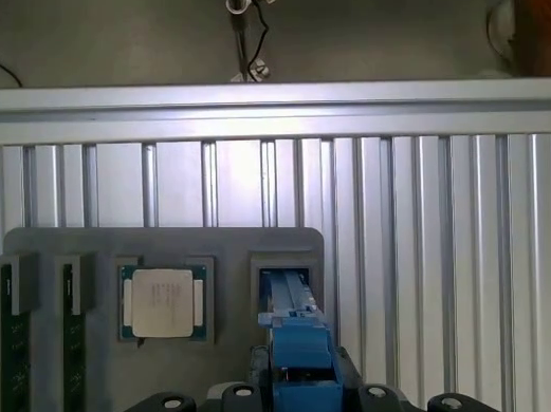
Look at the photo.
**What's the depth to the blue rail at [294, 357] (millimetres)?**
126

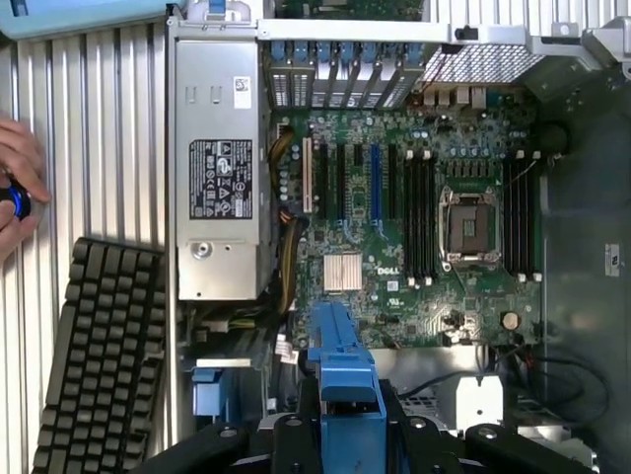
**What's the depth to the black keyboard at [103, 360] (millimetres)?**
446

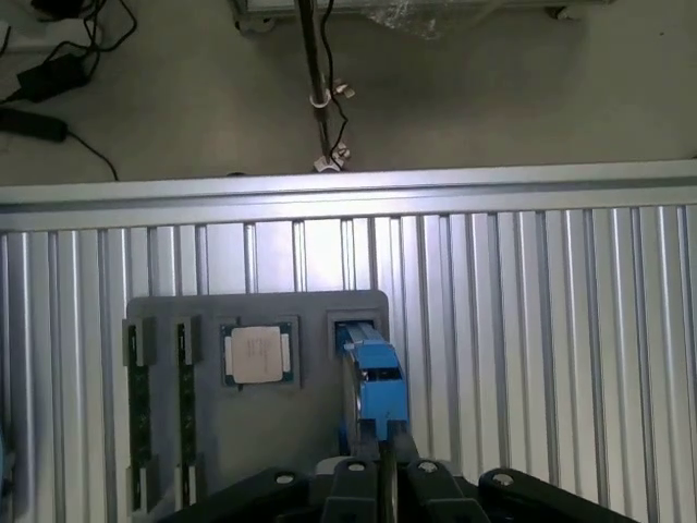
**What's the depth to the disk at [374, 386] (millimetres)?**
184

